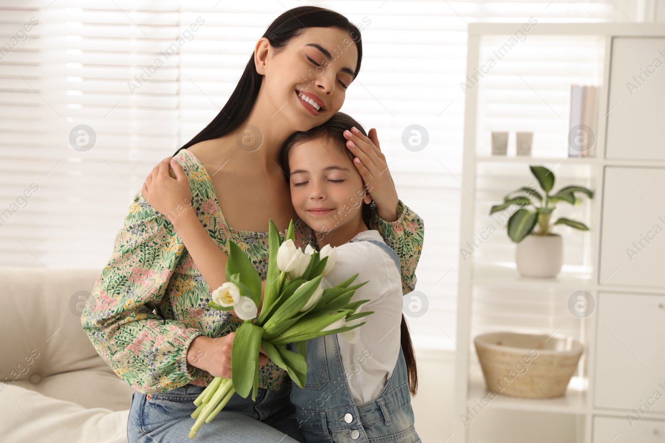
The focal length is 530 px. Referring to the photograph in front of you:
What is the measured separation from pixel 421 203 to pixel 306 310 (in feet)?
5.80

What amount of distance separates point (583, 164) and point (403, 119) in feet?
2.73

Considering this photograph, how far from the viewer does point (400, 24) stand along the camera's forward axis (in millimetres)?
2559

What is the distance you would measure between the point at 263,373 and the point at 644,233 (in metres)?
1.82

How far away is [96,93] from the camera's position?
2736 millimetres

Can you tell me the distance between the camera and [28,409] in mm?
1510

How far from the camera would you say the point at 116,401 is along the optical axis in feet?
6.10

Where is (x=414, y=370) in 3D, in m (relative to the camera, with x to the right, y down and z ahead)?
(0.23, 0.42, 1.50)

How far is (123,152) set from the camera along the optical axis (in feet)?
8.98

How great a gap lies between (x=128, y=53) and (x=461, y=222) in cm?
188

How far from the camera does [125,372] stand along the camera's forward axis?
1.09m

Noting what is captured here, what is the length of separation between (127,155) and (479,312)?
1978 mm

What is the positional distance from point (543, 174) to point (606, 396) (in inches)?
38.9

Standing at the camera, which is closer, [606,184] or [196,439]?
[196,439]

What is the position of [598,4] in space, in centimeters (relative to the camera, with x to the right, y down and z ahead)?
(127, -104, 253)

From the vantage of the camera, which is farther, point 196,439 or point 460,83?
point 460,83

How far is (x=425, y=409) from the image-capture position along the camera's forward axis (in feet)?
8.55

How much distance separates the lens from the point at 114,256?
1.10m

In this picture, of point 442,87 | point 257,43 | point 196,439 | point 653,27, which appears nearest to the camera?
point 196,439

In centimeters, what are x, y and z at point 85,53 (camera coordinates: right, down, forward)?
(-128, -87, 274)

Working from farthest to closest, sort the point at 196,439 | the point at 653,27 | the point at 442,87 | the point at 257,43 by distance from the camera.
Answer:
the point at 442,87 → the point at 653,27 → the point at 257,43 → the point at 196,439

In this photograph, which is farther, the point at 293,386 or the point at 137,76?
the point at 137,76

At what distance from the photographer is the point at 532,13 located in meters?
2.54
